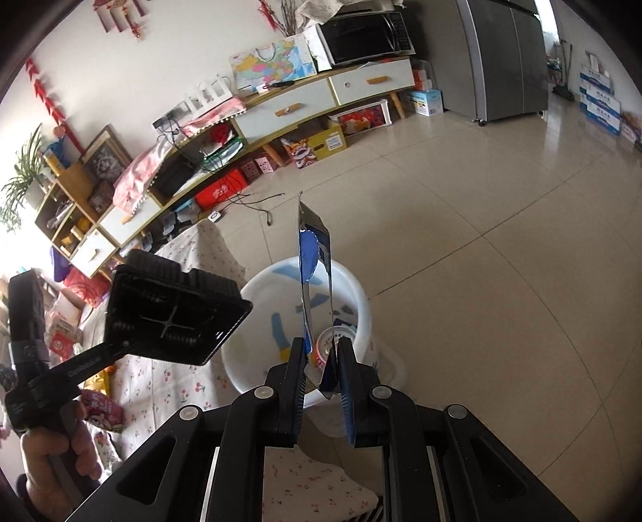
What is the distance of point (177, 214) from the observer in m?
1.105

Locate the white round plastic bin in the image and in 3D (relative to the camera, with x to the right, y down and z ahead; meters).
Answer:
[357,297], at (0.036, 0.015, 0.253)

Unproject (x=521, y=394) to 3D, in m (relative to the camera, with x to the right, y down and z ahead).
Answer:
(0.415, 0.232, 0.352)

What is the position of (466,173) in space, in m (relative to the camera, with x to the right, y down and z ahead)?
(0.540, -0.410, 0.747)

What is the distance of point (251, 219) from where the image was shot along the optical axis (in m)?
0.991

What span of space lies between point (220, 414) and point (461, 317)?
0.552 m

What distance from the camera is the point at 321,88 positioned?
35.05 inches

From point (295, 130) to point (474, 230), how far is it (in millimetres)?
966

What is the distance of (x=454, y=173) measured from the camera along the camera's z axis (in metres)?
0.764

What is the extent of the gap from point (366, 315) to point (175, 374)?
0.840 ft

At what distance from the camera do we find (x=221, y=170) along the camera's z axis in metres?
1.110

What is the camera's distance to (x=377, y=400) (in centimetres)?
7.4

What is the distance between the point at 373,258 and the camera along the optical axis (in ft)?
2.203

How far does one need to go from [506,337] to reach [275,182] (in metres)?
1.112

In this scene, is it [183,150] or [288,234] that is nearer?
[288,234]

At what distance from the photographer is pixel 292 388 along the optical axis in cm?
8.5

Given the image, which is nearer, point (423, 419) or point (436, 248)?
point (423, 419)
